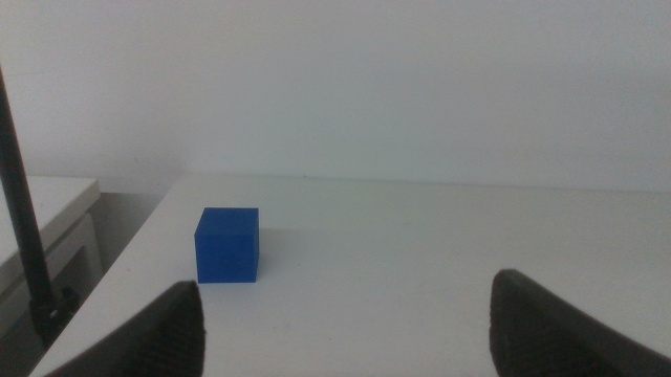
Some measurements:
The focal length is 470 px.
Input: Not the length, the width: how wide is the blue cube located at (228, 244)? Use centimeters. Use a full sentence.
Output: The span of the blue cube located at (228, 244) from edge to edge is 5 centimeters.
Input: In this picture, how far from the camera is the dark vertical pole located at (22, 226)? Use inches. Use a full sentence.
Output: The range from the camera to the dark vertical pole located at (22, 226) is 17 inches.
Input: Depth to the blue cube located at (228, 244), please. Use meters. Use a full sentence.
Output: The distance from the camera to the blue cube located at (228, 244) is 0.42 meters.
